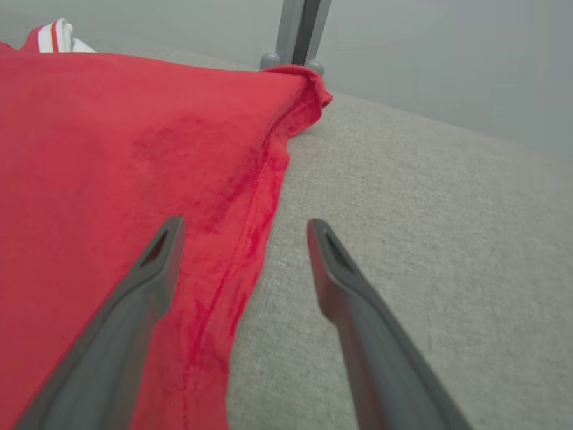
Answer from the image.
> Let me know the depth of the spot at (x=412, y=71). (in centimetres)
57.9 centimeters
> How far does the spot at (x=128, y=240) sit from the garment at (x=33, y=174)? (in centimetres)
5.8 centimeters
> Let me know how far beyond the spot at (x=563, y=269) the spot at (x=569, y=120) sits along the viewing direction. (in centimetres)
37.9 centimeters
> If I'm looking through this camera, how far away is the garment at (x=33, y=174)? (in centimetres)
13.3 centimeters
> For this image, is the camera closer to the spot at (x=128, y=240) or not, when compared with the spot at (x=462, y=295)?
Yep
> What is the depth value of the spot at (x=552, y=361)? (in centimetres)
15.4 centimeters
